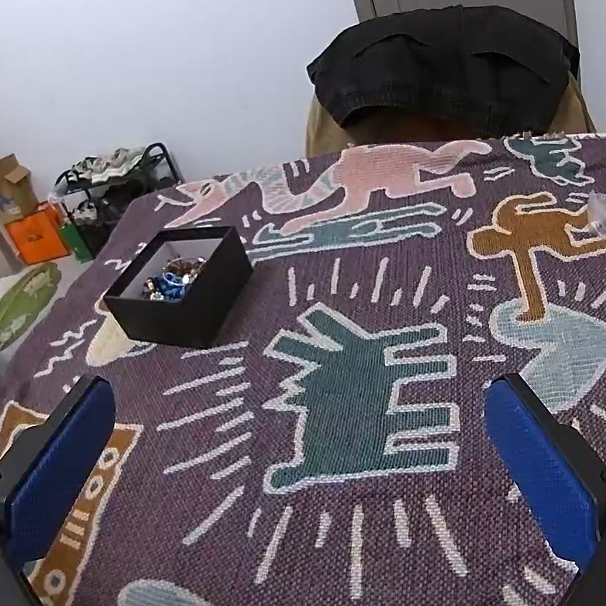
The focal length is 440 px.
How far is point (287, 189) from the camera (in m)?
0.614
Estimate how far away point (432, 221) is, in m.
0.464
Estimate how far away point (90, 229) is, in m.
2.232
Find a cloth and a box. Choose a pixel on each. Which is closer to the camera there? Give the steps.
Cloth: pixel (492, 71), depth ~ 65.7 cm
Box: pixel (189, 323), depth ~ 38.0 cm
Compare the depths: 38.0 < 65.7
Closer to the camera: box
